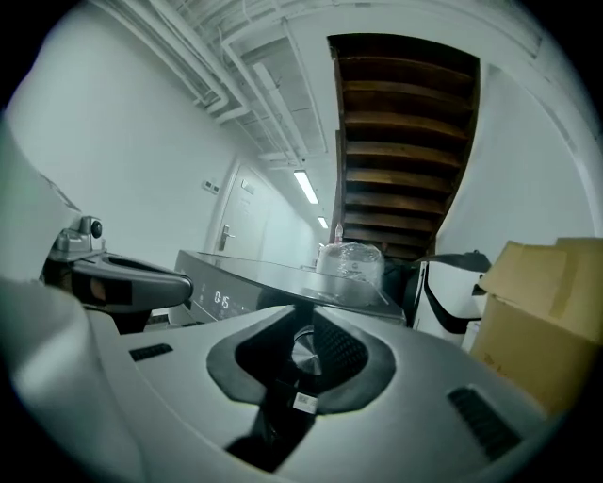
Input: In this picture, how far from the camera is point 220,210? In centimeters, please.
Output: 156.8
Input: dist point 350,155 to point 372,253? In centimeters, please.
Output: 92.1
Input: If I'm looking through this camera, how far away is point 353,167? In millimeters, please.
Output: 1351
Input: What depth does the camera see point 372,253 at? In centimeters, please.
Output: 97.4
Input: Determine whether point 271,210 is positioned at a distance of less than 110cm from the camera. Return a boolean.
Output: false
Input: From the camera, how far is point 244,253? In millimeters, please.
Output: 2041
